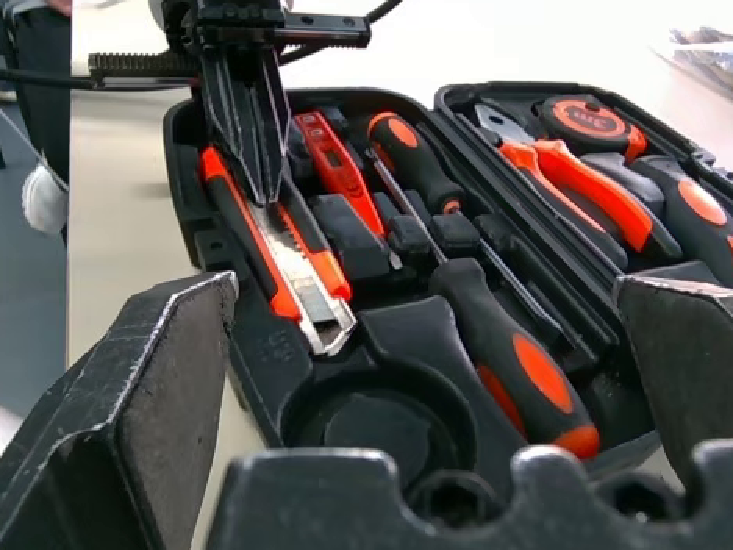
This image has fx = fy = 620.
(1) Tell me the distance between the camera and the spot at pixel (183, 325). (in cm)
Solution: 7.8 cm.
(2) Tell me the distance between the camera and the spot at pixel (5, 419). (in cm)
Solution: 38.4 cm.
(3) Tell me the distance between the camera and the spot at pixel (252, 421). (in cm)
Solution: 19.8 cm.
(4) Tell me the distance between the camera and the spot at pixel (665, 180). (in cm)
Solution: 32.0 cm.
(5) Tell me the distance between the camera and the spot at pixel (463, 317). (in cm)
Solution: 22.0 cm.
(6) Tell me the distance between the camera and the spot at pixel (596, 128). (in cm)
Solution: 36.1 cm.
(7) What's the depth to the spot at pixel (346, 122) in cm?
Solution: 32.5 cm.
